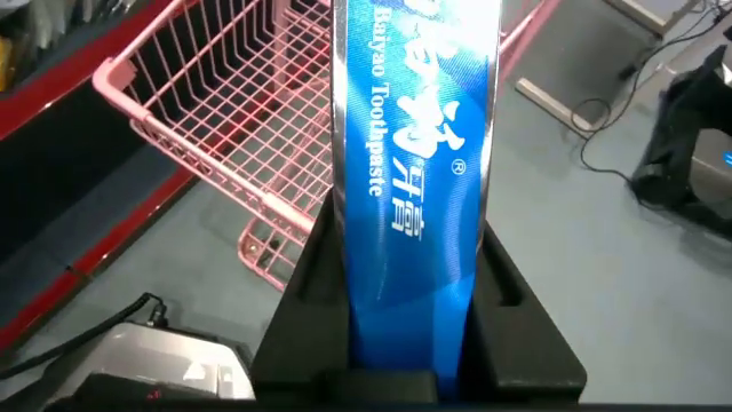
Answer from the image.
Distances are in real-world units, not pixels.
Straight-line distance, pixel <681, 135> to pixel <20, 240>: 74 inches.
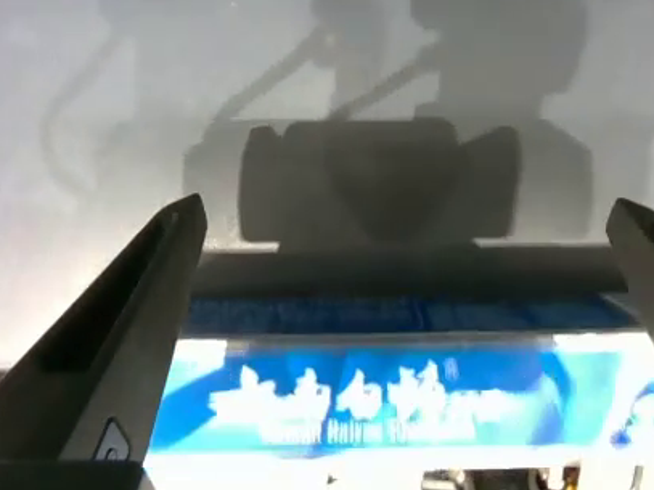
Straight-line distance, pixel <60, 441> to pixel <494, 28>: 6 inches.
